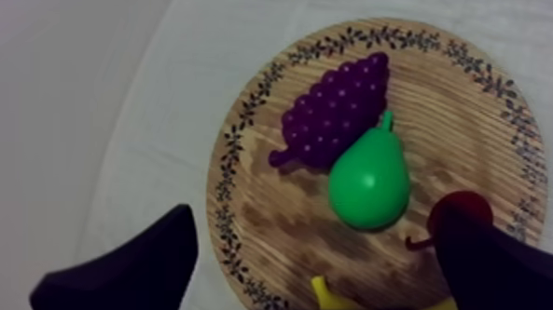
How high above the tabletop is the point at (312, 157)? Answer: About 3.9 cm.
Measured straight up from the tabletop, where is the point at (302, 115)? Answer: About 5.4 cm.
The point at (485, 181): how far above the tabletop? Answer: About 0.0 cm.
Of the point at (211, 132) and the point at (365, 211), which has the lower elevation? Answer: The point at (211, 132).
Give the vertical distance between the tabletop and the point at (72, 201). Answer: About 3.2 cm.
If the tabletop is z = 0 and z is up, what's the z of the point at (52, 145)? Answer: About 9.3 cm.
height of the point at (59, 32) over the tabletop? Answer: About 15.1 cm.
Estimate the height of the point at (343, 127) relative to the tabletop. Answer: About 4.6 cm.
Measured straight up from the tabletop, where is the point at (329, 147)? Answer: About 4.3 cm.
